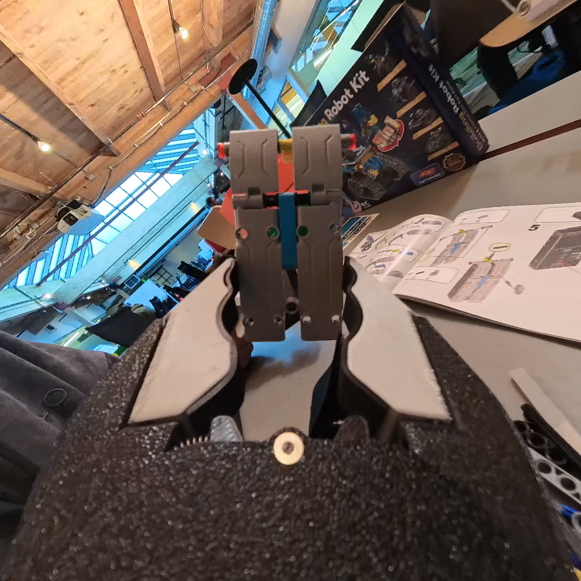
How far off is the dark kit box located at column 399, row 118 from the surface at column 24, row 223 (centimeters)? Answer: Looks like 569.7 centimeters.
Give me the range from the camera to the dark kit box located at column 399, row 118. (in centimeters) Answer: Roughly 38.0 centimeters from the viewpoint.
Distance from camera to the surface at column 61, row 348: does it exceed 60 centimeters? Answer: No.
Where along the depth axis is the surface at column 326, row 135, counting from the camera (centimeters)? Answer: Its depth is about 12.2 centimeters.
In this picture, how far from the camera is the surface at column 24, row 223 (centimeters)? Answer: Estimated at 401.4 centimeters.
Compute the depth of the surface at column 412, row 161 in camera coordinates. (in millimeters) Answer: I'd say 426 millimeters.
